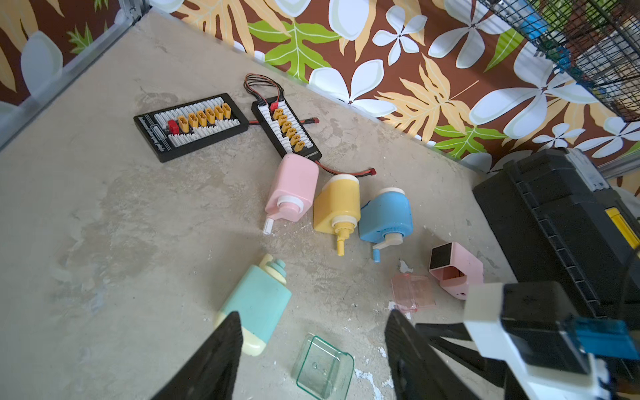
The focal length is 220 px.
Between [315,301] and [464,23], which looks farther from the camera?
[464,23]

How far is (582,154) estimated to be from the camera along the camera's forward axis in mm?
506

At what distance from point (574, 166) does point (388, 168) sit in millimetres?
363

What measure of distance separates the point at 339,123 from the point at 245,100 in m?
0.202

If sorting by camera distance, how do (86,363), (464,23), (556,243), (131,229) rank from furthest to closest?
(556,243) > (464,23) > (131,229) > (86,363)

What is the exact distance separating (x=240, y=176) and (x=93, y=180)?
0.172 m

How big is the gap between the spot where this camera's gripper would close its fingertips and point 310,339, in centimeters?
23.8

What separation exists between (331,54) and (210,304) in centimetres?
49.2

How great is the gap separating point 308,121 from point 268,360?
37.9cm

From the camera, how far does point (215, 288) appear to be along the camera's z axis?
277 mm

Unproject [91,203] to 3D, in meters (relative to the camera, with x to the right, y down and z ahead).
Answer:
(-0.265, 0.007, 0.262)

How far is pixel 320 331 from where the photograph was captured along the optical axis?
305 mm

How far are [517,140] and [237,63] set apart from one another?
727 mm

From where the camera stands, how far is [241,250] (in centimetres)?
30.7

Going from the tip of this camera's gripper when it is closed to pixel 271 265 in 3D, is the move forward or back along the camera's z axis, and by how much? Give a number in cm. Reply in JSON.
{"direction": "forward", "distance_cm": 15.1}

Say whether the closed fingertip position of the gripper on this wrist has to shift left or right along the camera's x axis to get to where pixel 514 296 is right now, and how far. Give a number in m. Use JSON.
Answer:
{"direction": "right", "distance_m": 0.115}

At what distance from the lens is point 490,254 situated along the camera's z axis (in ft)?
1.711

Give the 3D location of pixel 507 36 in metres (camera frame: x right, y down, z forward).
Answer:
(0.357, -0.281, 0.419)

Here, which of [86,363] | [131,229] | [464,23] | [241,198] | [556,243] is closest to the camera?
[86,363]

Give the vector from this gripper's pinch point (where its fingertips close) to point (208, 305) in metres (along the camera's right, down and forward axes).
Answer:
(-0.130, 0.071, 0.171)

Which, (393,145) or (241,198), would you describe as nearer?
(241,198)

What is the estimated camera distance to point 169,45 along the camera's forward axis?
0.403 metres

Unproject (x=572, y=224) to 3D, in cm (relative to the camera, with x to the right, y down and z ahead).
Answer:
(49.4, 5.2, 43.3)

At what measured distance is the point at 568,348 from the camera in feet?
0.353

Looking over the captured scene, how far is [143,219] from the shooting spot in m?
0.276

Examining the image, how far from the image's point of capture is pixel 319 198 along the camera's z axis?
361mm

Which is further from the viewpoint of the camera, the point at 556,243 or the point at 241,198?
the point at 556,243
